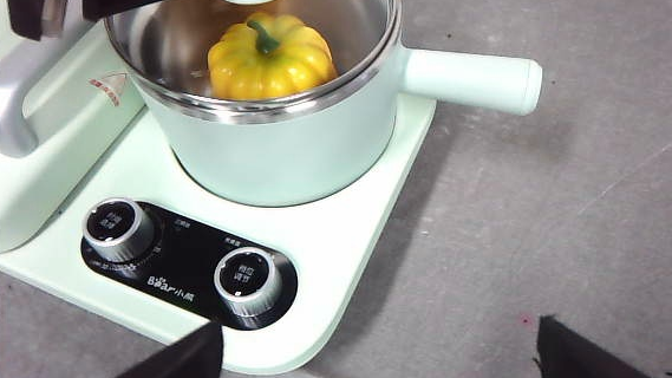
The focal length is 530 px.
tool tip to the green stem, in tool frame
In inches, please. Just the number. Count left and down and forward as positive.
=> [2.7, -1.9, 9.3]
